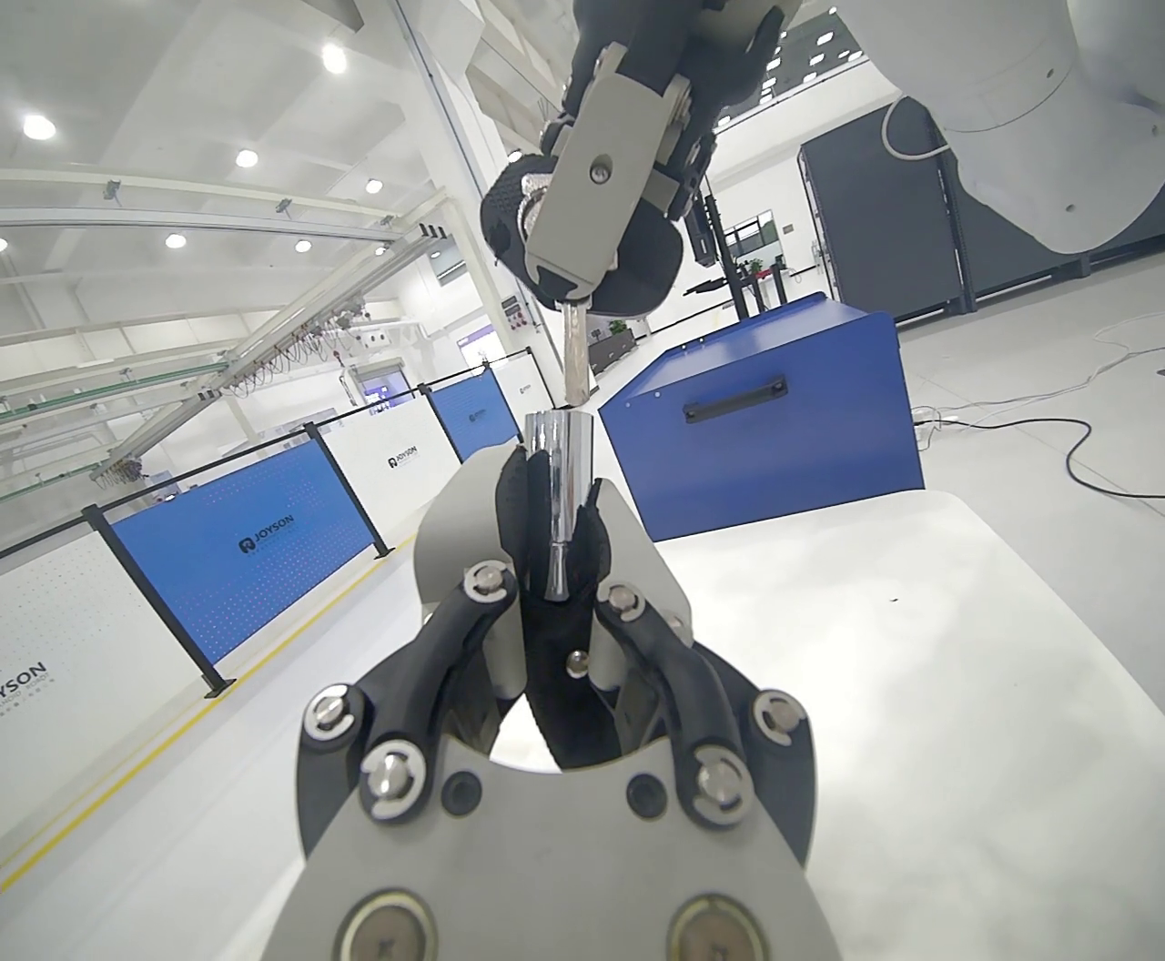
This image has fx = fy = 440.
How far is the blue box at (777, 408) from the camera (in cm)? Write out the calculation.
Actual span ≈ 40.4 cm
Edge pixels: (611, 443), (904, 383)
Span in pixels = √((904 − 611)² + (443 − 383)²) = 299 px
Distance from the camera = focal length × actual span / span in pixels = 440 × 40.4 / 299 = 59.5 cm
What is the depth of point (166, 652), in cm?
249.3
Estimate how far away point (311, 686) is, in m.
2.02
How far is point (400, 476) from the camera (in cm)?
401.9
